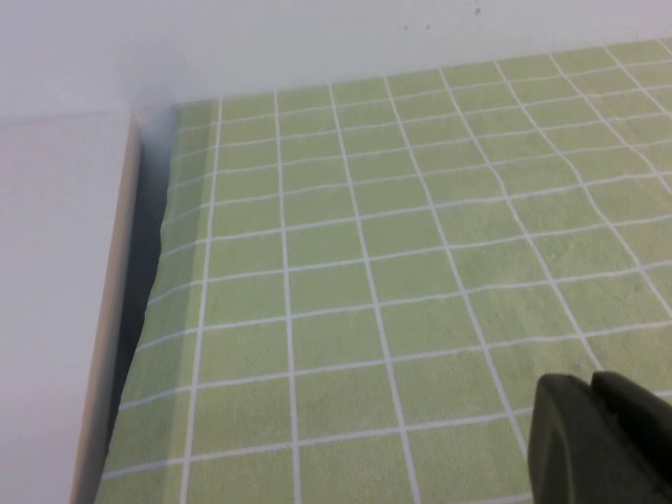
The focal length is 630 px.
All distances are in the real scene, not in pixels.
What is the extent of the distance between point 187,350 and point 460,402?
14.8 centimetres

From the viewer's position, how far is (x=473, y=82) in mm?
569

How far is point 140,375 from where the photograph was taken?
0.337 m

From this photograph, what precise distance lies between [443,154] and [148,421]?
11.39 inches

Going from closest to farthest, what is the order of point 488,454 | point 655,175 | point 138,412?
point 488,454 < point 138,412 < point 655,175

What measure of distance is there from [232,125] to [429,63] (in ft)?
0.638

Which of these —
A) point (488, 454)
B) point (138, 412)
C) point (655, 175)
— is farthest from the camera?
point (655, 175)

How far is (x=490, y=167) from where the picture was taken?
460mm

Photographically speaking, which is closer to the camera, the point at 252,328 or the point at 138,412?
the point at 138,412

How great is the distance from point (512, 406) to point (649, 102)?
335mm

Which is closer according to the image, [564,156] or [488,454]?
[488,454]

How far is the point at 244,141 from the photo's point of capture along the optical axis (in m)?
0.527

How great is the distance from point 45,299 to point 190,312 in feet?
0.308

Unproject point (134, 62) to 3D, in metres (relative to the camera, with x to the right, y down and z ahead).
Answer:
(-0.171, -0.172, 0.554)

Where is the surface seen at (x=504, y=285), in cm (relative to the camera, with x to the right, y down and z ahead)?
(9.8, 1.4, 36.2)

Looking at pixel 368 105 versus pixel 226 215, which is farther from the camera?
pixel 368 105

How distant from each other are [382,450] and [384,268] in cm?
12.7

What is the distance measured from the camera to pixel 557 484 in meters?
0.097

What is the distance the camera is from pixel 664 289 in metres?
0.348

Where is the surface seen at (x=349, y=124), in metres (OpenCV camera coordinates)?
(0.014, -0.114, 0.532)

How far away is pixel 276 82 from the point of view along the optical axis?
1.926 ft

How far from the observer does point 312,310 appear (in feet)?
1.186

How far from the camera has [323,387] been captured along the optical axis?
1.040 feet
